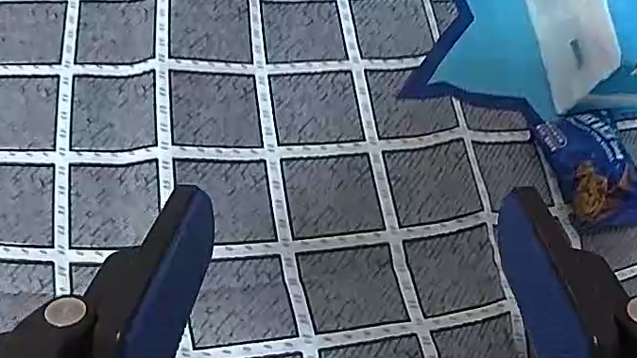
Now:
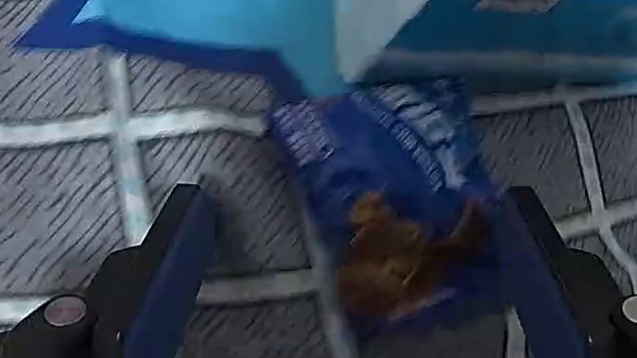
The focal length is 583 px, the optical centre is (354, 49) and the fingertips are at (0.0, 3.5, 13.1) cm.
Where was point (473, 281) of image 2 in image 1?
[630, 206]
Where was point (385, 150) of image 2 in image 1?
[589, 142]
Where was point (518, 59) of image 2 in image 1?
out of view
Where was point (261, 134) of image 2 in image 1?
[526, 140]
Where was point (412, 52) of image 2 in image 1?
[596, 96]
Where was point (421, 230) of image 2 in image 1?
[606, 181]
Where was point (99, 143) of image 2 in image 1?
[455, 142]
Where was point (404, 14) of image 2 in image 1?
[598, 79]
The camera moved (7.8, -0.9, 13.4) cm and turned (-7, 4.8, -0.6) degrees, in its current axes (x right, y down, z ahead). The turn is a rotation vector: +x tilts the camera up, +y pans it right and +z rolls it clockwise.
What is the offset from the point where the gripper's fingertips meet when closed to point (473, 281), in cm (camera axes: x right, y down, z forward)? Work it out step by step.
In image 1: (630, 206)
Lens distortion: too large to triangulate
Depth by eye ≈ 12.0 cm
Right of the camera ≈ 2.6 cm
Down from the camera ≈ 5.2 cm
From the fingertips = (right, down, depth) − fingertips = (2.6, 5.2, 12.0) − (0.0, 3.5, 13.1) = (2.6, 1.7, -1.1) cm
Between the fingers? maybe
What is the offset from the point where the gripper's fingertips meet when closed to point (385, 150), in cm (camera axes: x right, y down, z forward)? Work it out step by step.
In image 1: (589, 142)
Lens distortion: too large to triangulate
Depth by eye ≈ 12.4 cm
Right of the camera = (x − centre x) × depth ÷ focal length = (385 − 354) × 12.4 ÷ 583 = 0.7 cm
Down from the camera = (y − centre y) × depth ÷ focal length = (150 − 49) × 12.4 ÷ 583 = 2.1 cm
From the fingertips = (right, down, depth) − fingertips = (0.7, 2.1, 12.4) − (0.0, 3.5, 13.1) = (0.7, -1.4, -0.7) cm
Between the fingers? maybe
